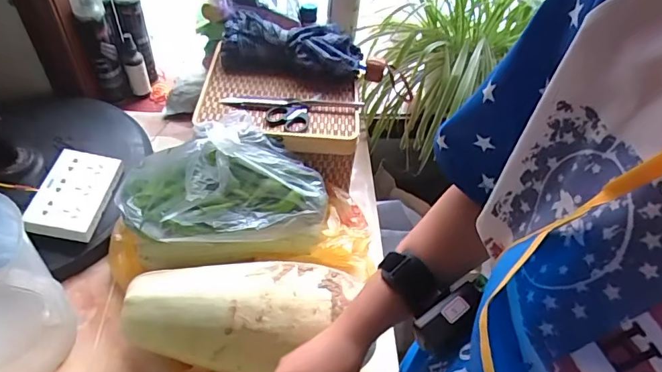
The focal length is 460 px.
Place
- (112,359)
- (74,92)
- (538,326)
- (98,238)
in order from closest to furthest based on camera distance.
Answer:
(538,326) < (112,359) < (98,238) < (74,92)

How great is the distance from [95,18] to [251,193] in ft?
1.604

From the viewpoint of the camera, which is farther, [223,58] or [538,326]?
[223,58]

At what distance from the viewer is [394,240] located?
2.805 ft

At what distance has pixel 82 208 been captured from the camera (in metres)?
0.655

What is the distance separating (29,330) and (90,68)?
1.812 ft

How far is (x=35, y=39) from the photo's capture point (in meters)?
0.812

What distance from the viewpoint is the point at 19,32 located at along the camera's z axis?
0.791m

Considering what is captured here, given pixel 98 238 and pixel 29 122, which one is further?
pixel 29 122

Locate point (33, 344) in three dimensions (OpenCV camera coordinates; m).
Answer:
(-0.338, 0.180, 0.507)

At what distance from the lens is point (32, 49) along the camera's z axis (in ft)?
2.689

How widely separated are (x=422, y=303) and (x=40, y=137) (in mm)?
680

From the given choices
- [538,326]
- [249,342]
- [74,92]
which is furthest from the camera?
[74,92]

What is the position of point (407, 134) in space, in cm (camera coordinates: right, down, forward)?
(15.0, -10.2, 91.3)

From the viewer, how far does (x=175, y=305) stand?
0.520 meters

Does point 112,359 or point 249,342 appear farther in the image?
point 112,359

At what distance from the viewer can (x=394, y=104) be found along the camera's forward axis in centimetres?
92.1

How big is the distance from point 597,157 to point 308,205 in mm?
403

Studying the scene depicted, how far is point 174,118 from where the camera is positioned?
34.61 inches

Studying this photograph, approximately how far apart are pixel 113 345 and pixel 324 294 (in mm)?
300

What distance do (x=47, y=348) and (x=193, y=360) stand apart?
173 millimetres

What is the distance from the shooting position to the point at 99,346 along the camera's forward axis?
582 millimetres

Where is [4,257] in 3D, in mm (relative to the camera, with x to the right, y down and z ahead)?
(-406, 88, 556)
